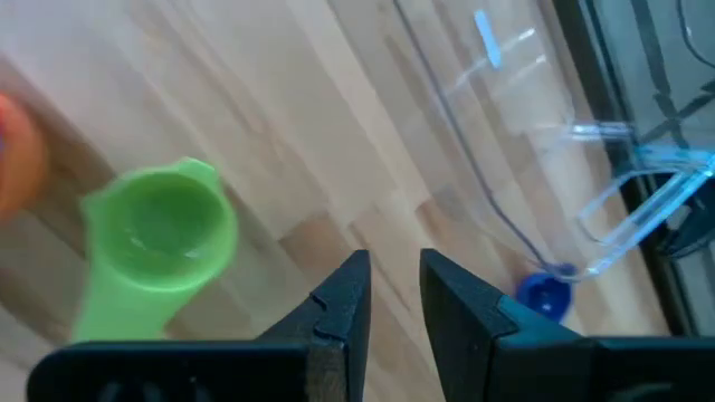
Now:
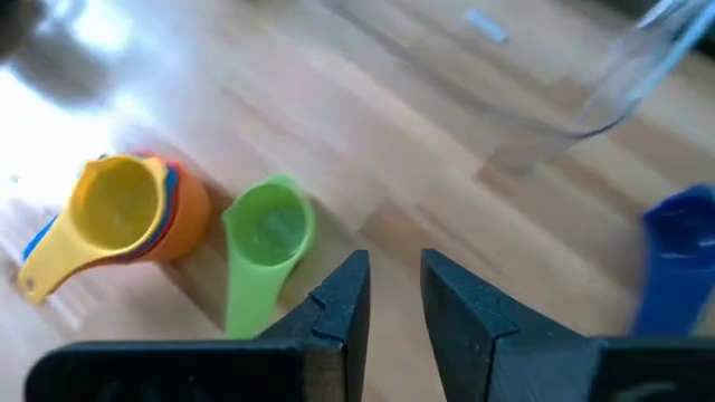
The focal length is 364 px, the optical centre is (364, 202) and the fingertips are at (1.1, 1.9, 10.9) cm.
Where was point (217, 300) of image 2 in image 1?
[43, 302]
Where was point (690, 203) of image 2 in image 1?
[553, 282]
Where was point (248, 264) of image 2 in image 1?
[123, 277]
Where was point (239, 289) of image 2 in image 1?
[101, 306]
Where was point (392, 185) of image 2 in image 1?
[333, 196]
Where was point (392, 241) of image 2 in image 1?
[315, 259]
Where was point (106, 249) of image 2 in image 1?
out of view
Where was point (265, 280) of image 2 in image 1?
[150, 303]
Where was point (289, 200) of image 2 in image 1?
[200, 194]
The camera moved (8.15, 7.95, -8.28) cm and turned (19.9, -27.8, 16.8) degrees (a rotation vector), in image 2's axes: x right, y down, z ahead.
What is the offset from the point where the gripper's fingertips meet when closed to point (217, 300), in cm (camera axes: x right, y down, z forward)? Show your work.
Match in image 1: (43, 302)
Lens distortion: small
Without the rotation = (43, 302) rotated by (-19.9, 27.8, -16.8) degrees = (298, 477)
Disparity in y = 477 - 300 = 177 px
Pixels from centre = 477 - 202 = 275 px
Depth = (focal length * move down - pixels from centre * move ahead) / disparity = (364 * 7.95 - 275 * (-8.28)) / 177 = (2893.8 - (-2277)) / 177 = 5170.8 / 177 = 29.2 cm
Right of the camera ~ -11.9 cm
Down from the camera ~ 8.0 cm
Offset = (right, down, depth) - fingertips = (-11.9, 8.0, 29.2) - (1.1, 1.9, 10.9) = (-13.0, 6.1, 18.3) cm
Would closing now pinch that exact spot? no
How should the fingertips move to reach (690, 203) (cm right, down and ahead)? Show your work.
Match in image 1: (553, 282)
Lens distortion: small
Without the rotation = (553, 282) rotated by (-19.9, 27.8, -16.8) degrees = (1032, 385)
Disparity in x = 1032 - 690 = 342 px
Pixels from centre = 1032 - 364 = 668 px
Depth = (focal length * move right - pixels from centre * move ahead) / disparity = (364 * 8.15 - 668 * (-8.28)) / 342 = (2966.6 - (-5531.04)) / 342 = 8497.64 / 342 = 24.8 cm
Right of the camera ~ 22.5 cm
Down from the camera ~ 0.1 cm
Offset = (right, down, depth) - fingertips = (22.5, 0.1, 24.8) - (1.1, 1.9, 10.9) = (21.4, -1.8, 13.9) cm
Would closing now pinch that exact spot? no
